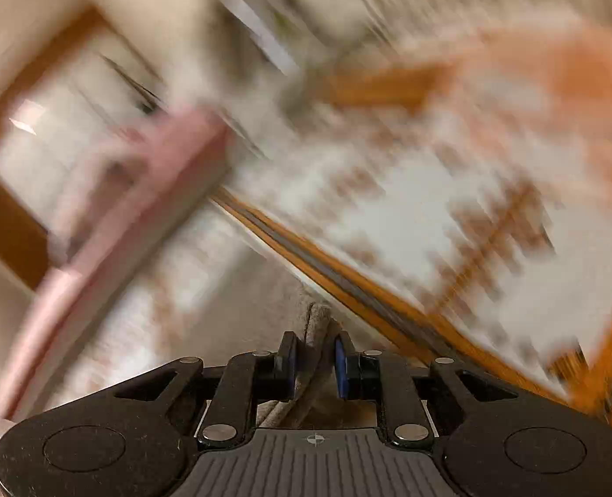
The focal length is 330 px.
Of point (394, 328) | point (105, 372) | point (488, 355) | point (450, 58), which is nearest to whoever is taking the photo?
point (488, 355)

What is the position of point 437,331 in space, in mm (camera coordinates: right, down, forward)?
(89, 56, 204)

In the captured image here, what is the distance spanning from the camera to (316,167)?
0.474 metres

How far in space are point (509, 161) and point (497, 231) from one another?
0.087m

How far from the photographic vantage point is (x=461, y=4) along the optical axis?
1.690 feet

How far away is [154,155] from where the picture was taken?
123.2cm

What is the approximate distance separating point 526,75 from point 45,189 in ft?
14.075

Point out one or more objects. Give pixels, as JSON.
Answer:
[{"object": "pants", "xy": [316, 329]}]

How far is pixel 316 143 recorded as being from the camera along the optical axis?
0.536m

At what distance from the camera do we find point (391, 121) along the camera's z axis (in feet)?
1.439

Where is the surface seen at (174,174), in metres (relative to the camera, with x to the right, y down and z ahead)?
(-0.485, -0.273, 1.119)

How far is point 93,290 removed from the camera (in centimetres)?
106.0

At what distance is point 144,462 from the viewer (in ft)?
0.141

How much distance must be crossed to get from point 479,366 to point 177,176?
1.166 meters

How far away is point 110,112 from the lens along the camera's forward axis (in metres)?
3.048

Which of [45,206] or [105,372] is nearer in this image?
[105,372]

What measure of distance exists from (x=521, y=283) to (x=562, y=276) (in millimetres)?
31

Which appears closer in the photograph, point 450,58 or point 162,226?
point 450,58
